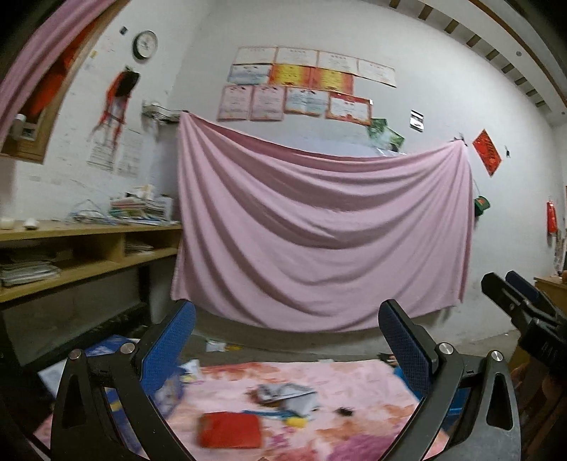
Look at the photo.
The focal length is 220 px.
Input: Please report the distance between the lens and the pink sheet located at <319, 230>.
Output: 110.0 cm.
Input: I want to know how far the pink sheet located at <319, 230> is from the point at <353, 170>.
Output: 37.7 cm.
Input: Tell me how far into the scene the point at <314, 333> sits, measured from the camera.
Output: 121.0 cm.
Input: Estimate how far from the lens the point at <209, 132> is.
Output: 106.6 cm.
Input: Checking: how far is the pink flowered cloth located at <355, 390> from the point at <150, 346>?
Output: 41.5 cm.
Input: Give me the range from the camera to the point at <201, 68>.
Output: 112.0 cm.
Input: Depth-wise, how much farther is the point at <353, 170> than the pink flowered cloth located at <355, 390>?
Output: 75.6 cm.
